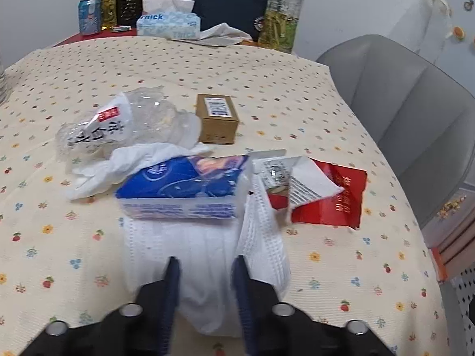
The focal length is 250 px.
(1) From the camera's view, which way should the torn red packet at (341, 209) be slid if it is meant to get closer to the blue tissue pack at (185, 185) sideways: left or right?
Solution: left
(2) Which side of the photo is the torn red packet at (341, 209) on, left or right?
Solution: right
